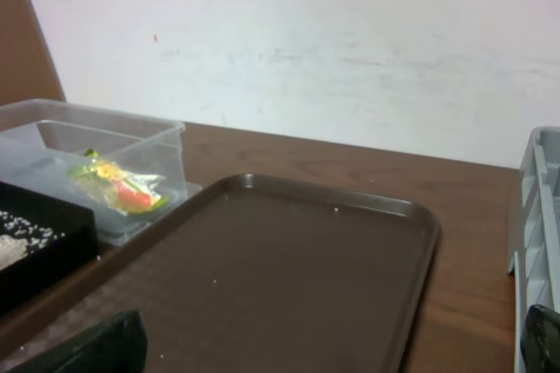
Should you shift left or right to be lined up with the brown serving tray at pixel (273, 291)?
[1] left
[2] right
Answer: 1
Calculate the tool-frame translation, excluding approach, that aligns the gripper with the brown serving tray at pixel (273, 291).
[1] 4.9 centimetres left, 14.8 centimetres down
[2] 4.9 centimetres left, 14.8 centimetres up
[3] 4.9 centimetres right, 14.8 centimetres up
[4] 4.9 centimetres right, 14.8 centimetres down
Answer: 1
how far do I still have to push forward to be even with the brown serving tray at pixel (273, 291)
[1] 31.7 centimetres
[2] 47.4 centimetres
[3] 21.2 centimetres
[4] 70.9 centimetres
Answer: 3
